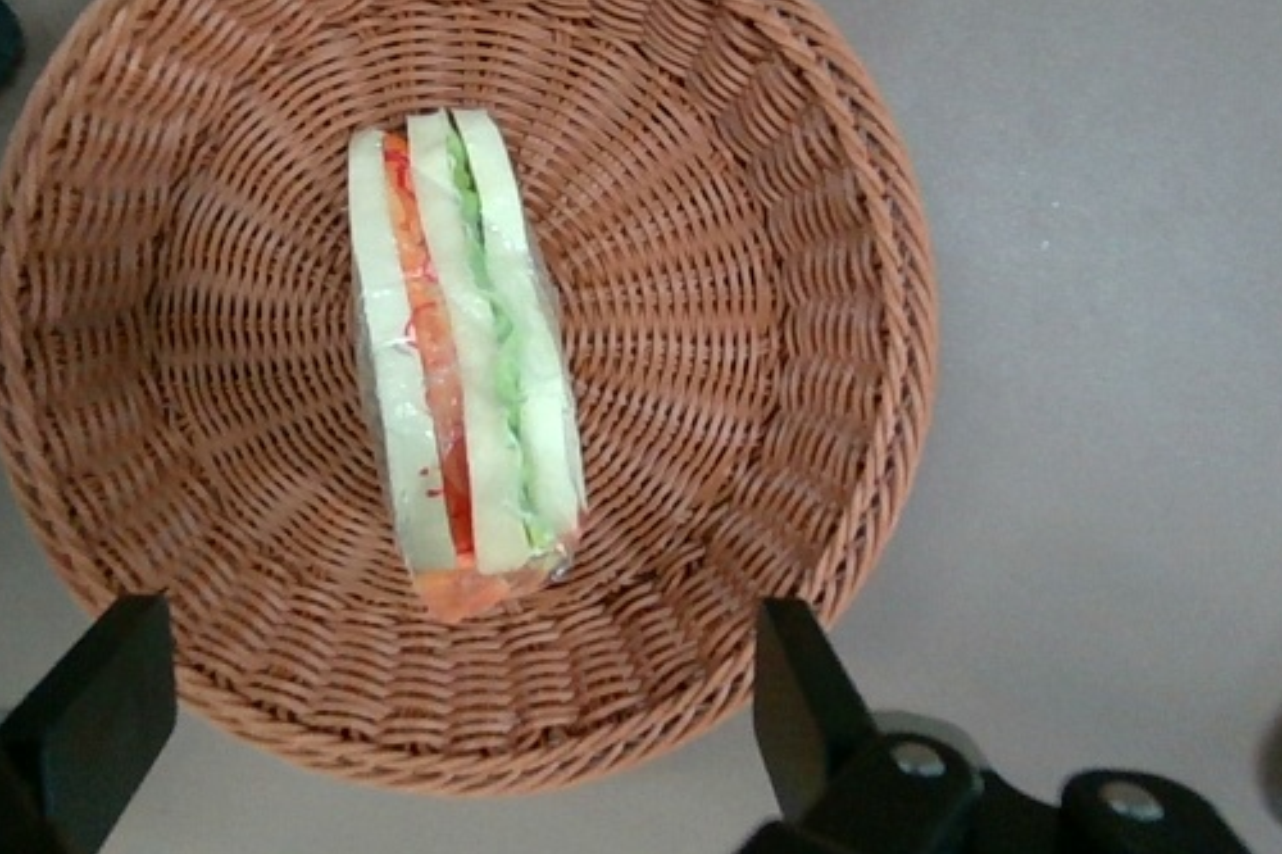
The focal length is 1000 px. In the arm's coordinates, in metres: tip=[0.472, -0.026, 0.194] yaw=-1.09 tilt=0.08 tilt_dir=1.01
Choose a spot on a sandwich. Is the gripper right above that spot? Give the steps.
Sandwich: at (465, 375)
Going straight down, the gripper lands at: (504, 488)
Error right in the picture ~ -0.010 m
Error up in the picture ~ 0.023 m
Picture right, in the arm's axes = (cos(yaw), sin(yaw)) = (cos(-1.09), sin(-1.09)) = (0.462, -0.887)
Picture up, in the arm's axes = (-sin(yaw), cos(yaw)) = (0.887, 0.462)
Move = error right * picture right + error up * picture up = -0.010 * (0.462, -0.887) + 0.023 * (0.887, 0.462) = (0.016, 0.019) m
Target = tip + move = (0.472, -0.026) + (0.016, 0.019) = (0.488, -0.007) m
Distance to move = sqrt(0.016**2 + 0.019**2) = 0.025 m
Lined up (within 0.02 m)? 0.025 >= 0.02, so no
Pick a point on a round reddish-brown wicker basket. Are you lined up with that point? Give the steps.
Round reddish-brown wicker basket: at (744, 129)
Going straight down, the gripper lands at: (504, 488)
Error right in the picture ~ 0.072 m
Error up in the picture ~ 0.089 m
Picture right, in the arm's axes = (cos(yaw), sin(yaw)) = (cos(-1.09), sin(-1.09)) = (0.462, -0.887)
Picture up, in the arm's axes = (-sin(yaw), cos(yaw)) = (0.887, 0.462)
Move = error right * picture right + error up * picture up = 0.072 * (0.462, -0.887) + 0.089 * (0.887, 0.462) = (0.112, -0.023) m
Target = tip + move = (0.472, -0.026) + (0.112, -0.023) = (0.584, -0.049) m
Distance to move = sqrt(0.112**2 + (-0.023)**2) = 0.114 m
Lined up (within 0.02 m)? 0.114 >= 0.02, so no
